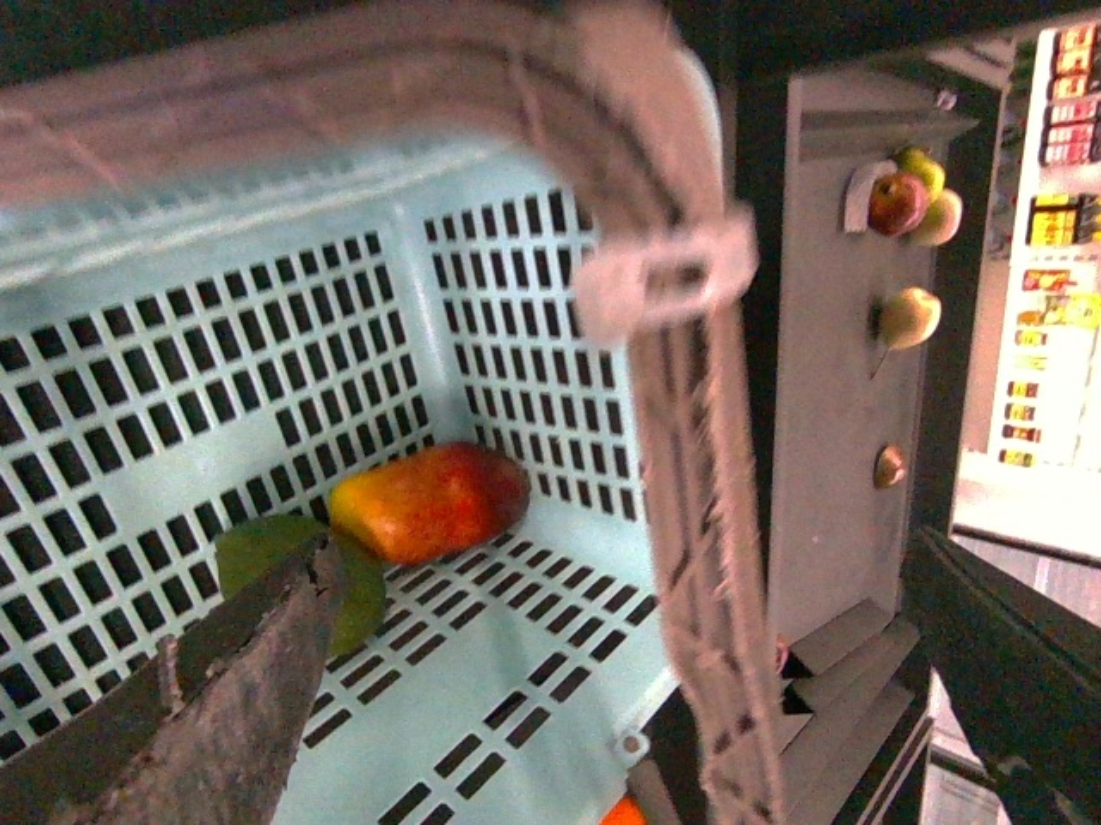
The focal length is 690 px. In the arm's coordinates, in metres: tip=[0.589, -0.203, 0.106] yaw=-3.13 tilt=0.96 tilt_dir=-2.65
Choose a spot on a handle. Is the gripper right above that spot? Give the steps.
Handle: at (688, 518)
Spot straight below the gripper: (9, 392)
Error right in the picture ≈ 0.006 m
Error up in the picture ≈ 0.004 m
Picture right, in the arm's axes = (cos(yaw), sin(yaw)) = (cos(-3.13), sin(-3.13)) = (-1.000, -0.012)
Picture up, in the arm's axes = (-sin(yaw), cos(yaw)) = (0.012, -1.000)
Move = error right × picture right + error up × picture up = 0.006 × (-1.000, -0.012) + 0.004 × (0.012, -1.000) = (-0.006, -0.004) m
Target = tip + move = (0.589, -0.203) + (-0.006, -0.004) = (0.583, -0.207) m
Distance to move = √((-0.006)² + (-0.004)²) = 0.007 m
Lined up (within 0.02 m)? 0.007 < 0.02, so yes
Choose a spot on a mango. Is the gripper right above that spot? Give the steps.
Mango: at (432, 502)
Spot straight below the gripper: (9, 392)
Error right in the picture ≈ 0.165 m
Error up in the picture ≈ -0.064 m
Picture right, in the arm's axes = (cos(yaw), sin(yaw)) = (cos(-3.13), sin(-3.13)) = (-1.000, -0.012)
Picture up, in the arm's axes = (-sin(yaw), cos(yaw)) = (0.012, -1.000)
Move = error right × picture right + error up × picture up = 0.165 × (-1.000, -0.012) + (-0.064) × (0.012, -1.000) = (-0.166, 0.062) m
Target = tip + move = (0.589, -0.203) + (-0.166, 0.062) = (0.423, -0.141) m
Distance to move = √((-0.166)² + 0.062²) = 0.177 m
Lined up (within 0.02 m)? 0.177 ≥ 0.02, so no
